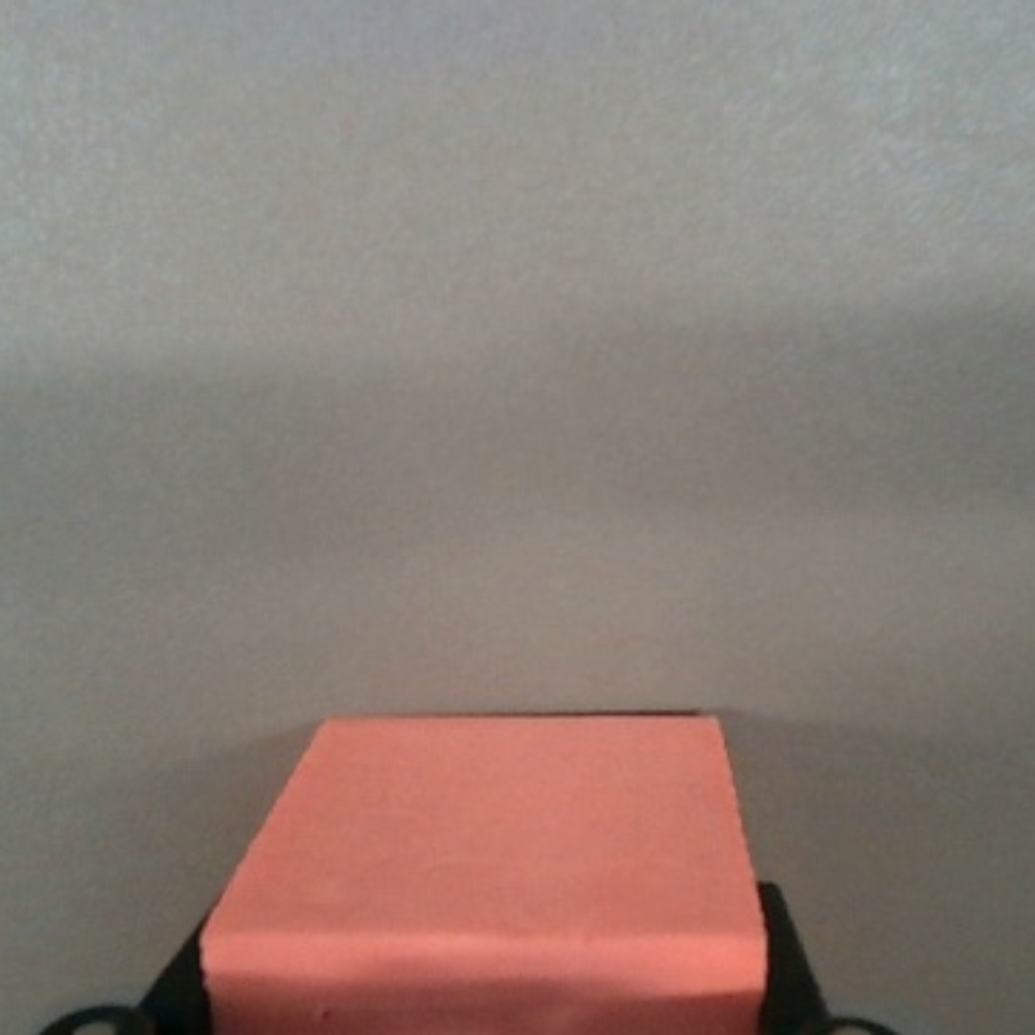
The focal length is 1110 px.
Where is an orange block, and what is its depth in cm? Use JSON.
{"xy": [486, 948], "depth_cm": 12.0}
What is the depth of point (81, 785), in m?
0.172
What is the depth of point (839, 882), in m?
0.182
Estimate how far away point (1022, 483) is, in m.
0.168
